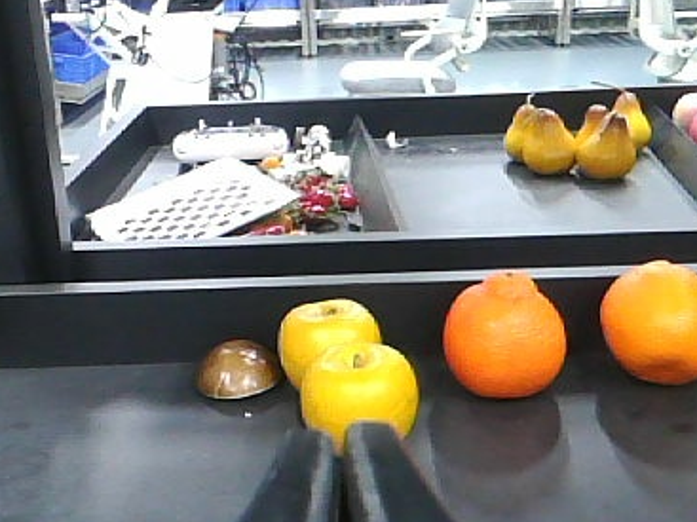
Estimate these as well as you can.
What's the depth of the point at 563,114 in this frame, in centimetres? Leave out the unit.
159.0
How far does the camera sit from the point at 27,162, in centimetres? Leave out the unit.
86.1
Could you estimate how far the point at 692,211 is from the camera, in centimetres? Leave out the unit.
122.4
What depth would a depth sensor at the camera report for the point at 192,505, in centimetres? Leave out the unit.
63.5
